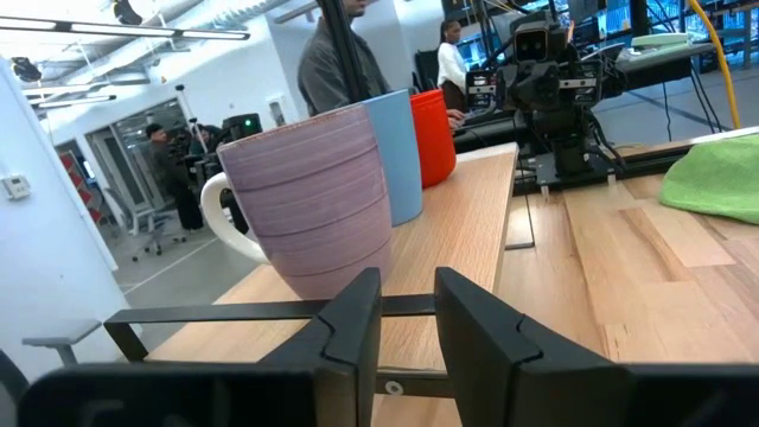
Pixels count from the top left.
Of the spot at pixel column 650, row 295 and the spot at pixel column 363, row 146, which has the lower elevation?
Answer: It's the spot at pixel column 650, row 295.
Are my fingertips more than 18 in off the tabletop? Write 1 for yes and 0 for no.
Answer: 0
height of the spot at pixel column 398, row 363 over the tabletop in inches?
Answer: It's 5.8 in up.
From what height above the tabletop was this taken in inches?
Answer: The camera is at 10.0 in.
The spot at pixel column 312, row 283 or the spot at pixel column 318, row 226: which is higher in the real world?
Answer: The spot at pixel column 318, row 226 is higher.
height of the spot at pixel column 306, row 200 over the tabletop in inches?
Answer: Its height is 8.4 in.
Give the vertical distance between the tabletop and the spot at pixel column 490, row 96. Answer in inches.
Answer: Its height is 7.9 in.
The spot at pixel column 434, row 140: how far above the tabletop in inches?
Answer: It's 7.5 in up.
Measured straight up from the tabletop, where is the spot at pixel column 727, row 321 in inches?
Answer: It's 0.0 in up.
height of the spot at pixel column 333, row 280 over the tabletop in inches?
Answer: It's 6.6 in up.
